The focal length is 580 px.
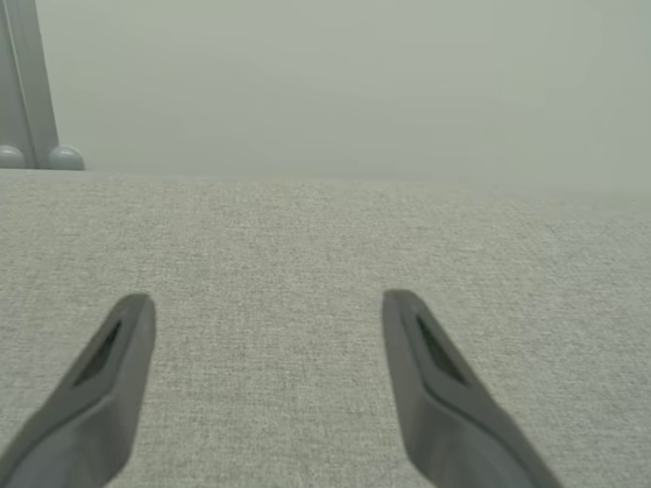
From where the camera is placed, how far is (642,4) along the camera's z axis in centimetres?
61.8

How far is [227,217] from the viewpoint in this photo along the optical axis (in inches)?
12.39

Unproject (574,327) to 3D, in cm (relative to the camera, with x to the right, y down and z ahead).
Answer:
(10.9, 3.8, 27.0)

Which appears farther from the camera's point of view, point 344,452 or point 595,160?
point 595,160

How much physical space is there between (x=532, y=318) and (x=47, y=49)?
0.537 metres

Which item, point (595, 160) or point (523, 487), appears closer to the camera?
point (523, 487)

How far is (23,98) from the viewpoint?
0.596m

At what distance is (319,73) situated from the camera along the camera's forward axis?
24.15 inches

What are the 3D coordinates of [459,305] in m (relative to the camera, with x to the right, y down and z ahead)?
(0.060, 0.028, 0.269)

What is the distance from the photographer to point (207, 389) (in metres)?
0.205

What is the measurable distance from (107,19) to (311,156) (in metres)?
0.262

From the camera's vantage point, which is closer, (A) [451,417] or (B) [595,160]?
(A) [451,417]

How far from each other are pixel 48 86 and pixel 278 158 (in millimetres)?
266

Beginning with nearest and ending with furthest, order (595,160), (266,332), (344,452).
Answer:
1. (344,452)
2. (266,332)
3. (595,160)

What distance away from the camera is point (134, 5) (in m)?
0.551

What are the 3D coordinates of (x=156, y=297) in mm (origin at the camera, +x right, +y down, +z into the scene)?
(-74, 24, 244)

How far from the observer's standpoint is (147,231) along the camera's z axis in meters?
0.290

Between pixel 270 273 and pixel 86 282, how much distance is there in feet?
0.278

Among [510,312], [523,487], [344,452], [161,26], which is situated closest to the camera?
[523,487]

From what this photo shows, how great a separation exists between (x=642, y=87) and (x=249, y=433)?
2.127ft

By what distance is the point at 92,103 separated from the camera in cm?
60.6

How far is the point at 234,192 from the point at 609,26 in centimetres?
48.3

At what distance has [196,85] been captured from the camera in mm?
605
